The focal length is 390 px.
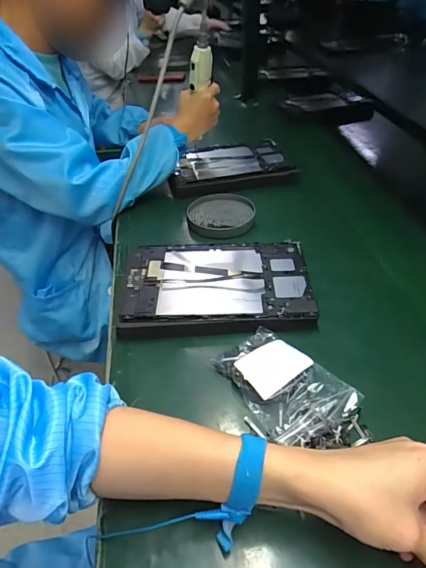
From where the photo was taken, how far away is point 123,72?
1.515 metres

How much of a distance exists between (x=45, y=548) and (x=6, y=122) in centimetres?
59.6

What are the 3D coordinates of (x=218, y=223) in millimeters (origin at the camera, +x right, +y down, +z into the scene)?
(9, -103, 658)

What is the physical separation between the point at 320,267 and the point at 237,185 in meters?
0.257

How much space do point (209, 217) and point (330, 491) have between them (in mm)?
484

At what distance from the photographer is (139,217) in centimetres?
74.4

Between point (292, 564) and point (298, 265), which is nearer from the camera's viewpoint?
point (292, 564)

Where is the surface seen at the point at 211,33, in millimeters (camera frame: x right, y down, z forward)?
(-7, -1004, 1545)

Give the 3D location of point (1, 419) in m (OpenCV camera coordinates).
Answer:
(-0.153, 0.098, 0.280)

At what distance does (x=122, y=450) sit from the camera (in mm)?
295

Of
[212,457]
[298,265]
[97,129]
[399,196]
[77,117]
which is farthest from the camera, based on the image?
[399,196]

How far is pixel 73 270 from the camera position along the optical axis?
2.681 feet

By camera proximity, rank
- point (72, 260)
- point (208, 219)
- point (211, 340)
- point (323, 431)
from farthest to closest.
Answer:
point (72, 260) > point (208, 219) > point (211, 340) > point (323, 431)

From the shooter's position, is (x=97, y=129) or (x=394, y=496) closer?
(x=394, y=496)

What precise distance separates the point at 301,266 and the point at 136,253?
9.25 inches

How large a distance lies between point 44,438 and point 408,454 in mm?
256

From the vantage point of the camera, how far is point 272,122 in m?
1.025

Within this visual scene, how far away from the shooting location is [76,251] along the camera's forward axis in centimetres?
81.0

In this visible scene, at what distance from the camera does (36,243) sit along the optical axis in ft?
2.597

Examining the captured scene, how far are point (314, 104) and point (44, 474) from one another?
1153mm

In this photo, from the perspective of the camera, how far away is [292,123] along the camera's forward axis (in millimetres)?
1043

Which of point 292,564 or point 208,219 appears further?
point 208,219

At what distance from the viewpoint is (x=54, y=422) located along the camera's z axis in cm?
28.6
